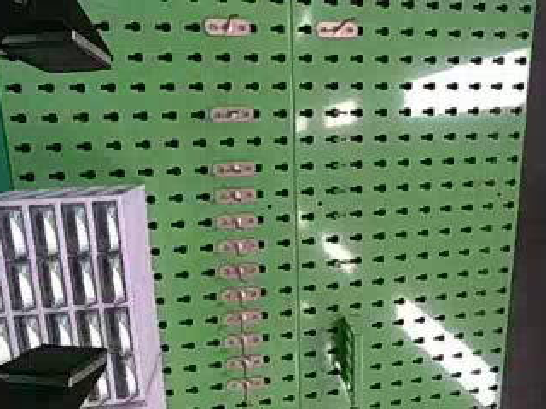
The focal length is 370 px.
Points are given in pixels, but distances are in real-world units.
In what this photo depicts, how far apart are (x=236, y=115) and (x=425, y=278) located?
529 millimetres

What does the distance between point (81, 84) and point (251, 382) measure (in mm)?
658

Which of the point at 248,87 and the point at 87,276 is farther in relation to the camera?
the point at 248,87

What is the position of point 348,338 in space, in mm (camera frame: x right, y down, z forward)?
(153, 270, 732)

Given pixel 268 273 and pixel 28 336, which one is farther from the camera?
pixel 268 273

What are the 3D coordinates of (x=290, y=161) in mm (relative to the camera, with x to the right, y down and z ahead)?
(35, -83, 702)

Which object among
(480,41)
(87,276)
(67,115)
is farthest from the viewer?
(480,41)

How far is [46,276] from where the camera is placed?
0.542m

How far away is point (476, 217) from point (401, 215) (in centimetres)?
17.4

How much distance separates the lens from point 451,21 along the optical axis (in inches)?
27.36

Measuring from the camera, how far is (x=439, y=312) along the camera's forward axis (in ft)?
2.615

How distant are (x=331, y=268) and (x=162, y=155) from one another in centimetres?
39.4

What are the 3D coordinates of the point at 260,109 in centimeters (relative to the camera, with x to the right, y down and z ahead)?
(-2.3, -17.4, 68.0)

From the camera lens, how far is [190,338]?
73.6cm

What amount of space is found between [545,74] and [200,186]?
0.796 meters

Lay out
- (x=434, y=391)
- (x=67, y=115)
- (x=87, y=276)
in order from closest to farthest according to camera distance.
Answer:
(x=87, y=276) → (x=67, y=115) → (x=434, y=391)

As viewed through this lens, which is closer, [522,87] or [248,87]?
[248,87]

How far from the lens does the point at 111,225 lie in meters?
0.530

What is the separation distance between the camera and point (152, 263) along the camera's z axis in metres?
0.703

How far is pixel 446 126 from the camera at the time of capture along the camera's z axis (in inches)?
28.71

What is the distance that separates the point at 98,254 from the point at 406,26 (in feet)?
2.185

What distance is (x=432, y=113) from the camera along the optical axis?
2.402 ft

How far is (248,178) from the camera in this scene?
0.698 meters
